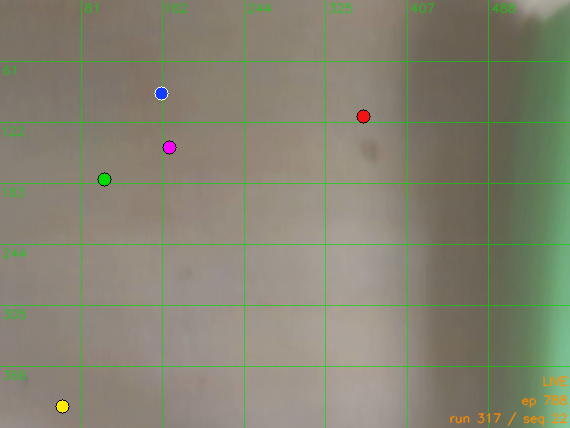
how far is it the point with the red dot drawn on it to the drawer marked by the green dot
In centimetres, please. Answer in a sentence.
I'd say 4.1 cm.
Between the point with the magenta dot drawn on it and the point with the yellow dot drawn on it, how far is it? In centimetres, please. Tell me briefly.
Roughly 4.3 cm.
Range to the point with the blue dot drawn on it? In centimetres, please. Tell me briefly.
18.9 cm.
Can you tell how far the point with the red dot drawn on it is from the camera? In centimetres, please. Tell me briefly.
19.0 cm from the camera.
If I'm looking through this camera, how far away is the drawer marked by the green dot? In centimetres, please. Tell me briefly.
18.9 cm or so.
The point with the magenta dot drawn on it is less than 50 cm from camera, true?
Yes
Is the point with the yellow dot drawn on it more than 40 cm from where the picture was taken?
No
